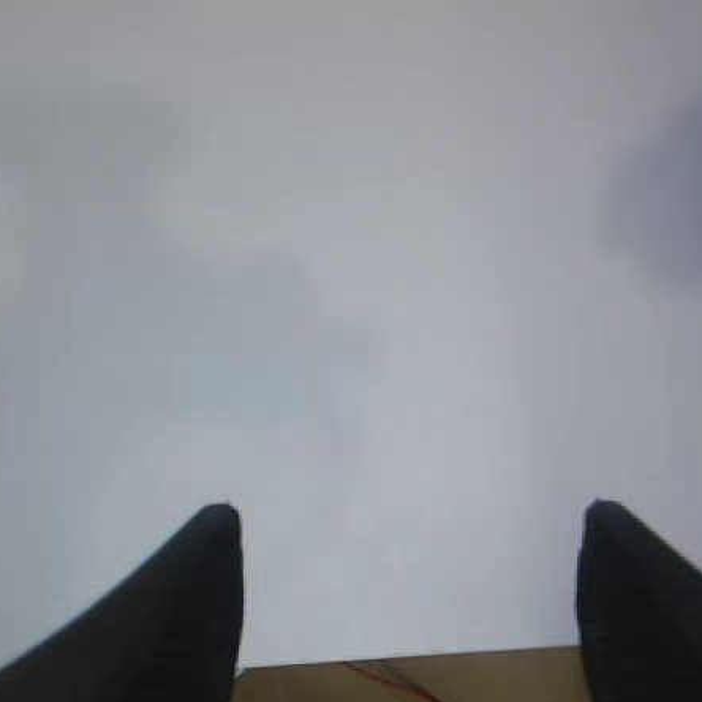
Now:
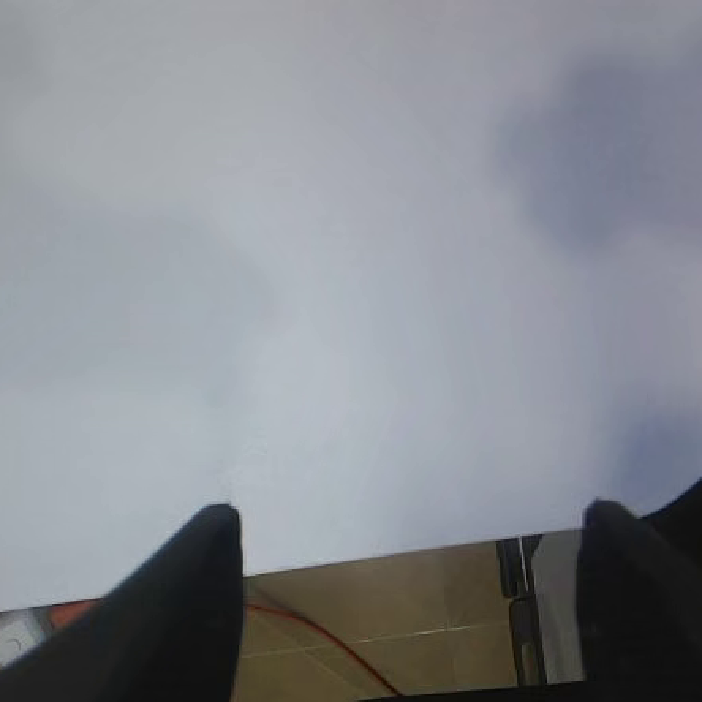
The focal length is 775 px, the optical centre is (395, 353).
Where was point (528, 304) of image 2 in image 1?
[694, 398]
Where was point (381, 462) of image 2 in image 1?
[538, 551]
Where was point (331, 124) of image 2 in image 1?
[495, 222]
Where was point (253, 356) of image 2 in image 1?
[414, 440]
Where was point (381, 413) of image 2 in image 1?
[539, 502]
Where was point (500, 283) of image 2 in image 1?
[663, 376]
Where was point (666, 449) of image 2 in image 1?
out of view
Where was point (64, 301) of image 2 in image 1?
[243, 384]
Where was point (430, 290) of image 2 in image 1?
[591, 381]
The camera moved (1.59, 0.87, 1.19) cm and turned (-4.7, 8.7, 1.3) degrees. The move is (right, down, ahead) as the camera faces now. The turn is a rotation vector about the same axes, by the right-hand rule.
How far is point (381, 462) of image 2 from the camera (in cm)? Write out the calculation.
Same point in image 1: (538, 551)
Lens distortion: small
With the camera's turn undone = (538, 551) rotated by (4.7, -8.7, -1.3) degrees = (421, 480)
Parallax in x = 421 - 381 = 40 px
Pixels from centre = 421 - 395 = 26 px
Depth = (focal length × move right - pixels from centre × move ahead) / parallax = (775 × 1.59 - 26 × 1.19) / 40 = (1232.25 - 30.94) / 40 = 1201.31 / 40 = 30.0 cm
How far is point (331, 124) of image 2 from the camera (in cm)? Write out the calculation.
Same point in image 1: (495, 222)
Lens distortion: small
With the camera's turn undone = (495, 222) rotated by (4.7, -8.7, -1.3) degrees = (374, 156)
Parallax in x = 374 - 331 = 43 px
Pixels from centre = 374 - 395 = -21 px
Depth = (focal length × move right - pixels from centre × move ahead) / parallax = (775 × 1.59 - (-21) × 1.19) / 43 = (1232.25 - (-24.99)) / 43 = 1257.24 / 43 = 29.2 cm
